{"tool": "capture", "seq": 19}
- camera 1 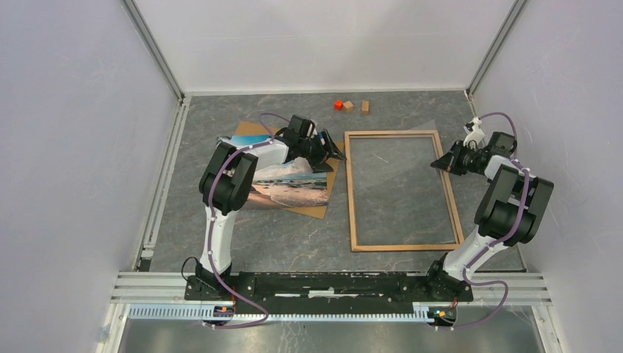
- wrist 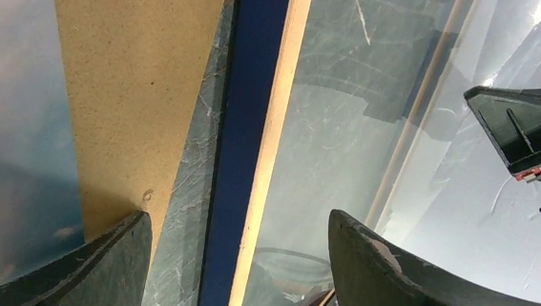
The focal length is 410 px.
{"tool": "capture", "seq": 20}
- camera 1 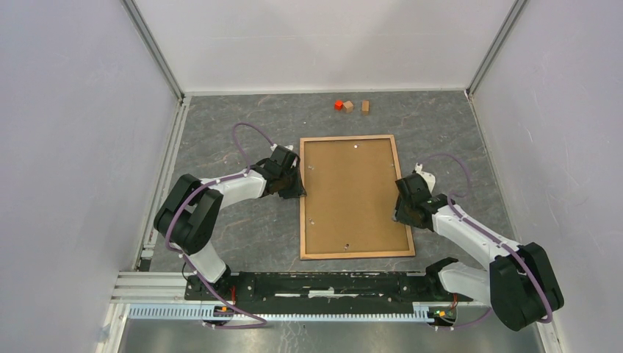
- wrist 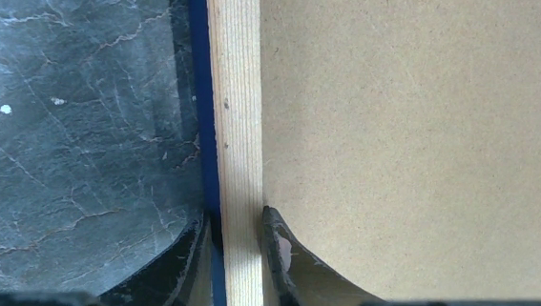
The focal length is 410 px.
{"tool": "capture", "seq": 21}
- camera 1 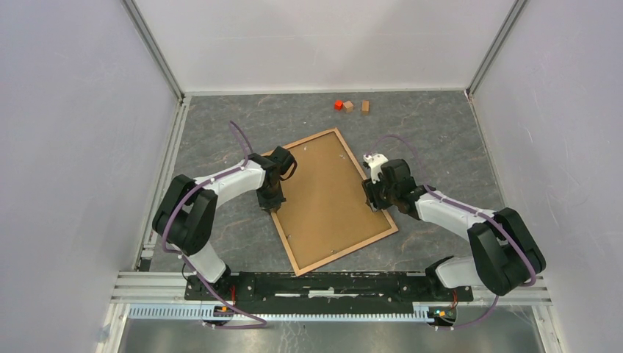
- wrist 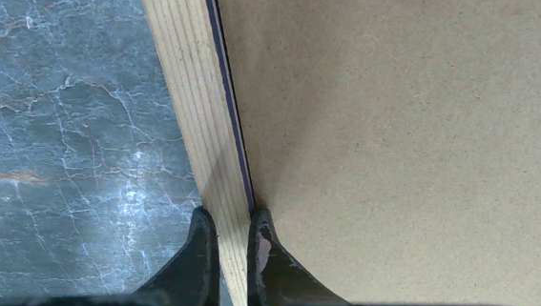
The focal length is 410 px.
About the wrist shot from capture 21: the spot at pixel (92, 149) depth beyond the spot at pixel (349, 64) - 2.2 centimeters
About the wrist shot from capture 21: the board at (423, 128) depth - 13.4 centimeters
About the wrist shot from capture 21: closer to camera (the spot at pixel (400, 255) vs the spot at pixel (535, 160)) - the spot at pixel (535, 160)
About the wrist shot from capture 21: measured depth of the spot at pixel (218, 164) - 13.1 centimeters
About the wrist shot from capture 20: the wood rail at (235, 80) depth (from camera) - 12.3 centimeters
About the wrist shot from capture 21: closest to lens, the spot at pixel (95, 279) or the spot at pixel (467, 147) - the spot at pixel (467, 147)
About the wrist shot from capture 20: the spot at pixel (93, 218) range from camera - 13.1 centimeters
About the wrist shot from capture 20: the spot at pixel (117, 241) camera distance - 13.8 centimeters
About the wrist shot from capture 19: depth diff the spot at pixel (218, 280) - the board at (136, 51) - 10.0 centimeters
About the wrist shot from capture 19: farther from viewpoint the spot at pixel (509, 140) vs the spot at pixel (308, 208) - the spot at pixel (509, 140)
